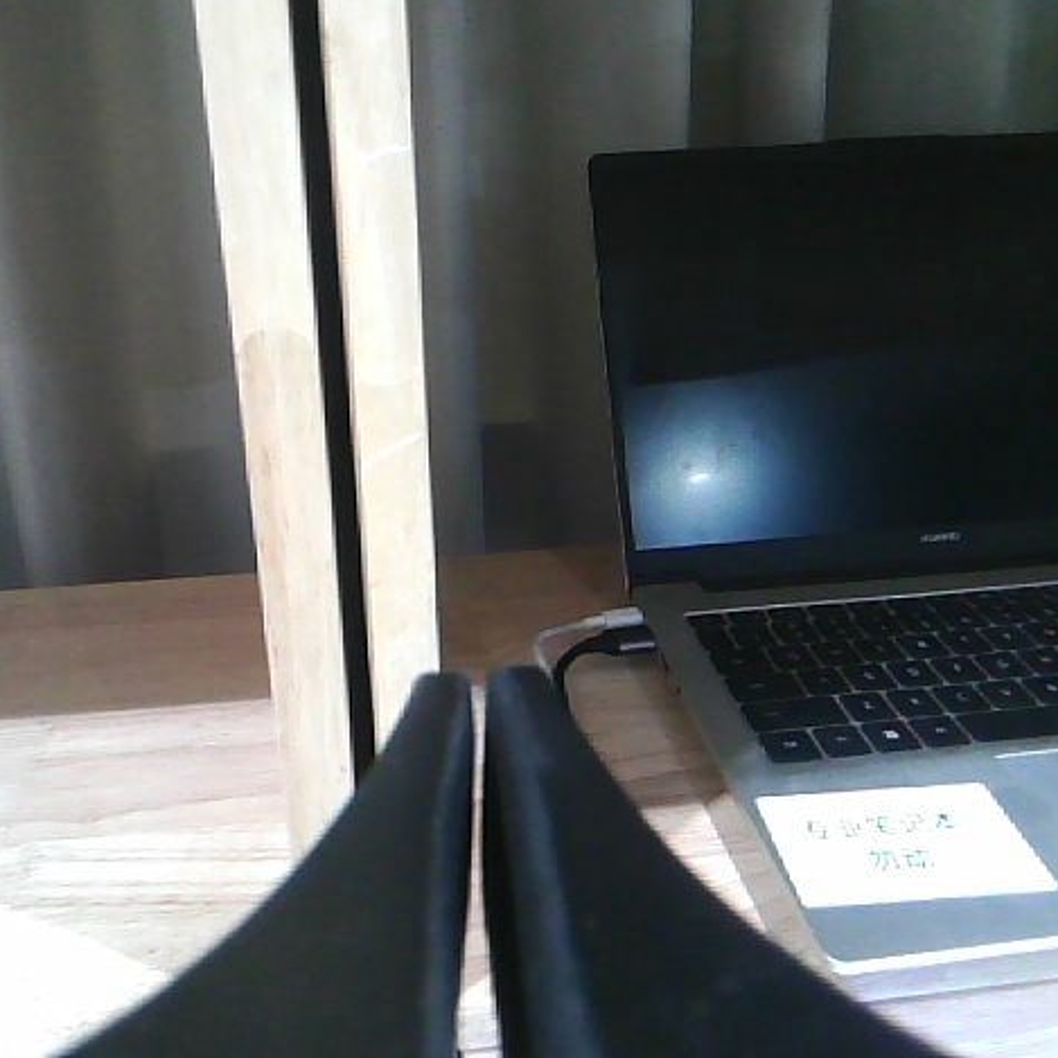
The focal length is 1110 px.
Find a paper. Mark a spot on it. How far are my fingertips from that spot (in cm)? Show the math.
Where the fingertips would meet: at (473, 744), depth ~ 12.0 cm
Paper: at (892, 844), depth ~ 36.1 cm
Forward = object depth - fingertip depth = 36.1 - 12.0 = 24.1 cm
Right of the fingertips ~ 13.6 cm
Down from the fingertips ~ 9.2 cm
Total distance = sqrt(forward**2 + right**2 + down**2) = sqrt(24.1**2 + 13.6**2 + 9.2**2) = 29.2 cm
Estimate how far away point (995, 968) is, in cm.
32.3
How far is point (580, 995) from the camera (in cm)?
7.1
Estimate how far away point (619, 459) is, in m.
0.528
